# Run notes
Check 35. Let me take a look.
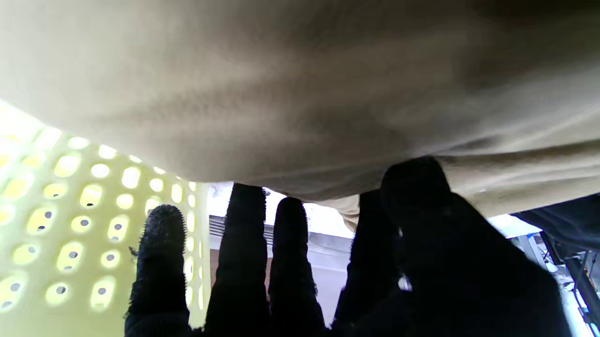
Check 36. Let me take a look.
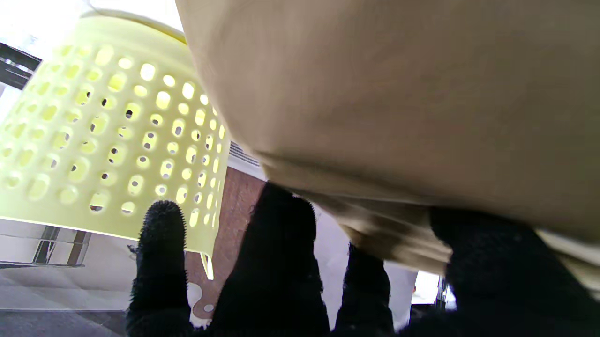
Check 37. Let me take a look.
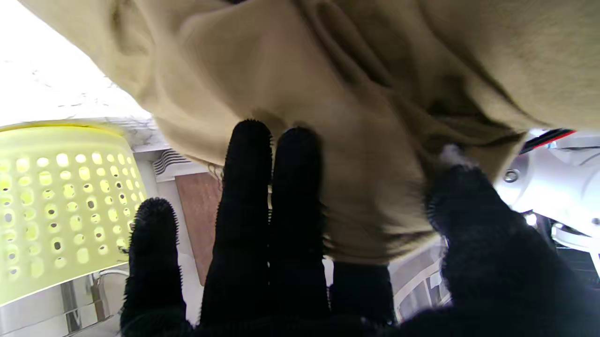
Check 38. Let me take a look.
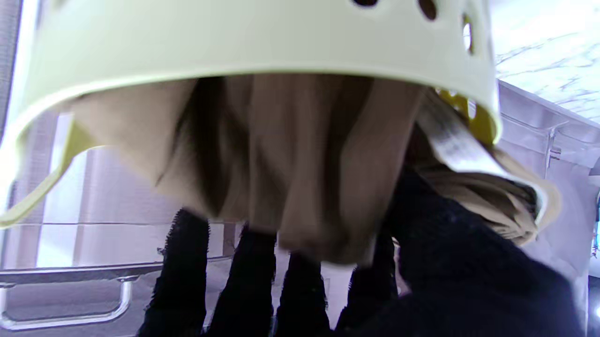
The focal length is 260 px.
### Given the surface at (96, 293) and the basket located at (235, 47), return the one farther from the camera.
The surface at (96, 293)

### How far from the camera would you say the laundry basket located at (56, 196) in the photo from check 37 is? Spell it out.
Ten inches

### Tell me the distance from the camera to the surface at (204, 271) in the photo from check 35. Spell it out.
Eight inches

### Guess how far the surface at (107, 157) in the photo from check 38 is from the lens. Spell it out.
Eight inches

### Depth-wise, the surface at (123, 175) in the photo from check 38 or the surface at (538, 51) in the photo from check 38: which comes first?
The surface at (123, 175) in the photo from check 38

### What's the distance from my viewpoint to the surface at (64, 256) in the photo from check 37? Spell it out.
Ten inches

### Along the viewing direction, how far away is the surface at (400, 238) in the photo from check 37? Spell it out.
Four inches

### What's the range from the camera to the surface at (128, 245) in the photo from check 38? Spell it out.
Nine inches

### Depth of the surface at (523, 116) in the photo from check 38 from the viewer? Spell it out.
Twenty-two inches

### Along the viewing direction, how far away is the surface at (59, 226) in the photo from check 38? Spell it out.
Eight inches

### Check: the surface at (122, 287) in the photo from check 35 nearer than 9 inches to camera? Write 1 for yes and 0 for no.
1

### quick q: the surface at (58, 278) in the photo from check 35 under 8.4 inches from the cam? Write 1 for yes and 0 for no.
1

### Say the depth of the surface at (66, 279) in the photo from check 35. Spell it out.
Five inches

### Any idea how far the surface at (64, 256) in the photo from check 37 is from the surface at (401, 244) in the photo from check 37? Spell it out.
Thirteen inches

